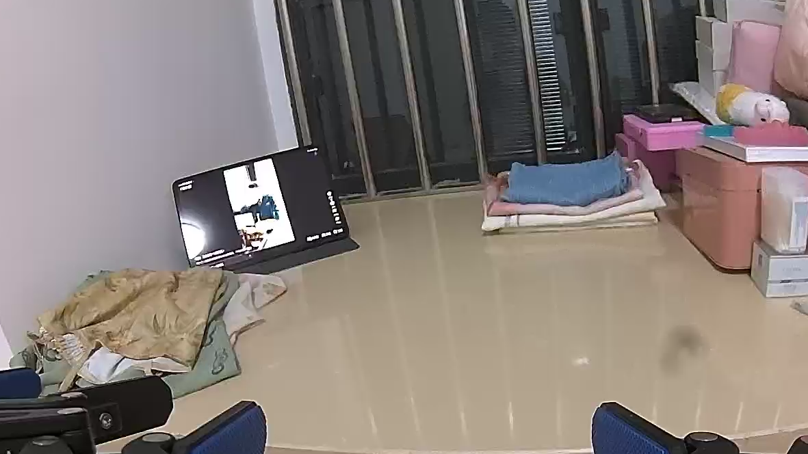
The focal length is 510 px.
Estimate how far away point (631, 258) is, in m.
0.606
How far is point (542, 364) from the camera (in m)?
0.428
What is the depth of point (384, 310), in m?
0.580
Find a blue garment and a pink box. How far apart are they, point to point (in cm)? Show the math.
Blue garment: at (595, 180), depth ≈ 74.1 cm
Pink box: at (656, 137), depth ≈ 74.1 cm
Gap across the image ≈ 13.5 cm
Depth gap = 74.1 − 74.1 = 0.0 cm
Straight-line distance = √(gap across the image² + depth gap²) = √(13.5² + 0.0²) = 13.5 cm
